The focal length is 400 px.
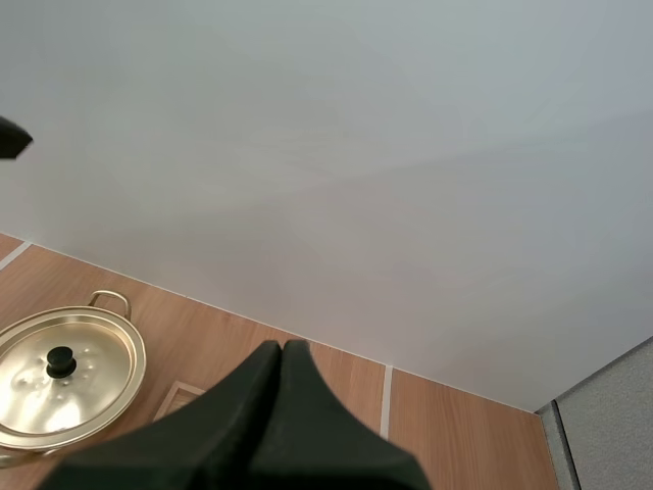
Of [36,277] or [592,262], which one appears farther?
[36,277]

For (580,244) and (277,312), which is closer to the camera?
(580,244)

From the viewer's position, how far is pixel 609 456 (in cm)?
51.7

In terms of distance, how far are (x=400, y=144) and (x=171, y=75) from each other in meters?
0.237

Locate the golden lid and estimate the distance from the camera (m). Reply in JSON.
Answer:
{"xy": [97, 389], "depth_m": 0.427}

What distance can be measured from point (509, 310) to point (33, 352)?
1.867 feet

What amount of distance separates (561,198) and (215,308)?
1.645 feet

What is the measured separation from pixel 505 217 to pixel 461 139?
105 millimetres

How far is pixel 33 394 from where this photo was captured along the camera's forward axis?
0.405 metres

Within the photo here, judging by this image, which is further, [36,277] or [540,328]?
[36,277]

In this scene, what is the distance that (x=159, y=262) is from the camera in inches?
23.31

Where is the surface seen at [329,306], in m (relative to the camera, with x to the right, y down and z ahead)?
(0.000, 0.084, 0.577)

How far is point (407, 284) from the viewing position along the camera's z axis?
514 millimetres

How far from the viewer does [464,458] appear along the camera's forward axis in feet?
1.841

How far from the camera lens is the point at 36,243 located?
625mm

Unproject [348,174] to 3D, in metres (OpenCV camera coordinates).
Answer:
(0.021, -0.080, 0.423)

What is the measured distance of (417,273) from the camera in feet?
1.634

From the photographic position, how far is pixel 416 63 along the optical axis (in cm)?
33.7
